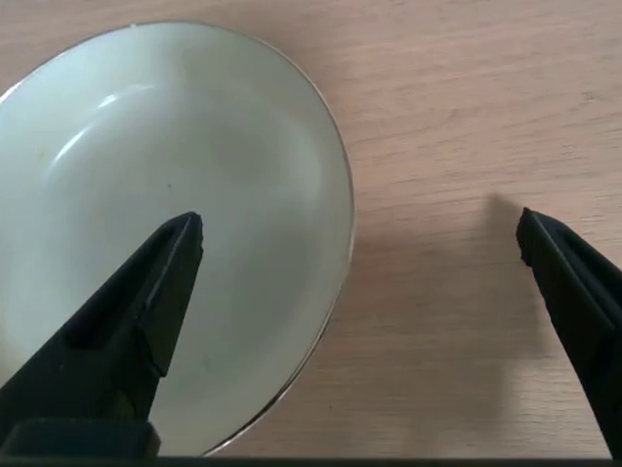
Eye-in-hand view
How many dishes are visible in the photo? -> There is one dish visible.
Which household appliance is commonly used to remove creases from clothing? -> An iron
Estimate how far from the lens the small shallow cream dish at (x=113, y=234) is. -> 17.0cm.
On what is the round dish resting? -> On a wood-grained surface
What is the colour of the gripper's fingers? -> Black
